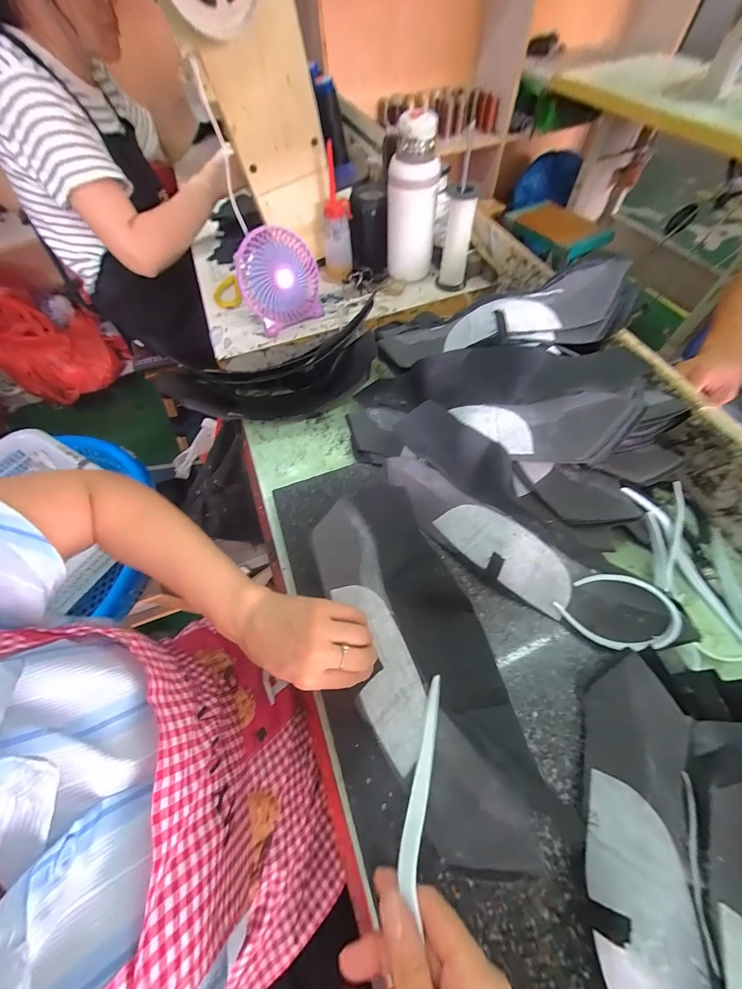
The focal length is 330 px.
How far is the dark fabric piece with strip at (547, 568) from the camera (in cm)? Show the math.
Endpoints: (383, 466), (694, 639)
Real span ≈ 37.6 cm
Span in the image = √((694 − 383)² + (639 − 466)²) = 356 px
Distance = focal length × real span / span in the image = 330 × 37.6 / 356 = 34.9 cm
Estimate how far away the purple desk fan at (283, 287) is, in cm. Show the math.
Endpoints: (258, 227), (298, 323)
Real span ≈ 17.4 cm
Span in the image = √((298 − 258)² + (323 − 227)²) = 104 px
Distance = focal length × real span / span in the image = 330 × 17.4 / 104 = 55.2 cm
